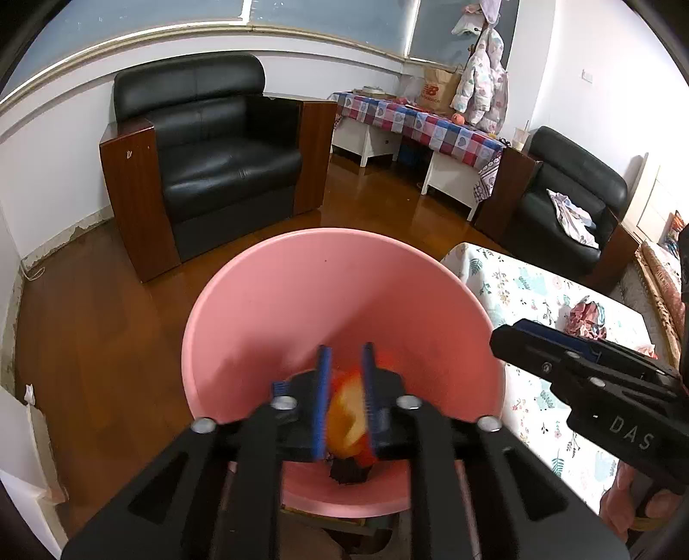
Of the two, pixel (x=406, y=438) and the pink bin at (x=344, y=293), which one is farther back? Answer: pink bin at (x=344, y=293)
Work out which of pixel (x=176, y=246) and pixel (x=354, y=86) is closer to the camera. Answer: pixel (x=176, y=246)
What's the distance from my viewpoint to pixel (x=311, y=510)? Use cm. Roughly is fine. Answer: 9
How far is pixel (x=172, y=264) from me, looking through this camera? Use cm. Roughly is fine. Answer: 83
